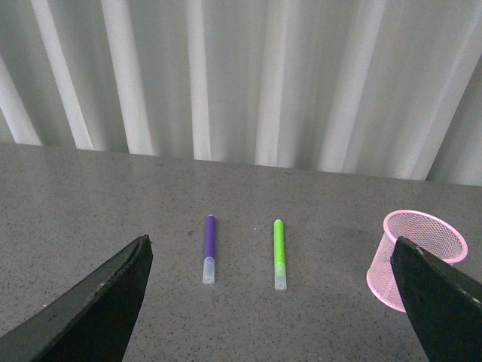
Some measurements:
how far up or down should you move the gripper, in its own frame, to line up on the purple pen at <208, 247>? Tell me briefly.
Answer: It's 23.2 centimetres down.
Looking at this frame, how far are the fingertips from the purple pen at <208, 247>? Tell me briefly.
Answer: Distance is 35.3 centimetres.
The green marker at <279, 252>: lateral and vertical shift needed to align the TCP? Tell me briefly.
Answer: I'd say 4.8 centimetres to the right and 23.5 centimetres down.
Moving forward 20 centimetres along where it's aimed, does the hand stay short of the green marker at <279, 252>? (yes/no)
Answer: Yes
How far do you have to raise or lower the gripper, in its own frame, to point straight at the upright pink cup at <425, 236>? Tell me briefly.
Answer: Move the gripper 18.5 centimetres down.
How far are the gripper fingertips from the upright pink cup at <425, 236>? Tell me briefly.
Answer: 37.5 centimetres, roughly.
